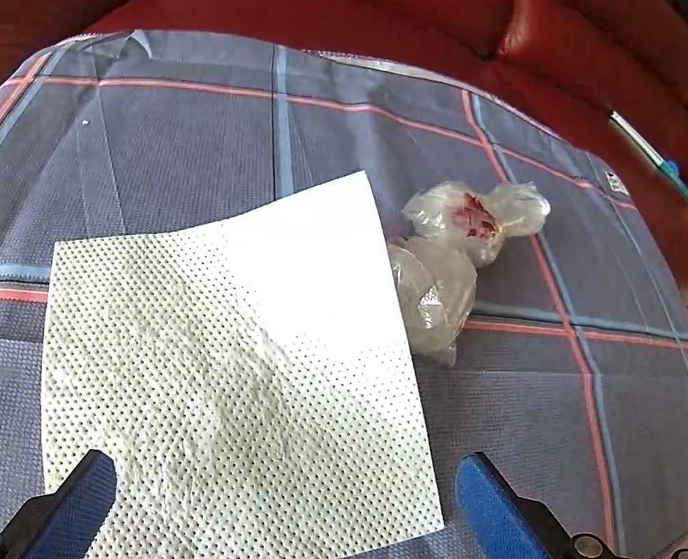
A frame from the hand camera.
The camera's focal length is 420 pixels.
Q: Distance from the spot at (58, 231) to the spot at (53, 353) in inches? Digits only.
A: 2.4
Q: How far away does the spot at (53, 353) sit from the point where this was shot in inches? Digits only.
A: 4.8
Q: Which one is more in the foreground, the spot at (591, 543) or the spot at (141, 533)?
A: spot at (591, 543)
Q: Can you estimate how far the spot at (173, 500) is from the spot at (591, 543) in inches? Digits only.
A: 4.6
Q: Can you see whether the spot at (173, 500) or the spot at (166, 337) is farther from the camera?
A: spot at (166, 337)
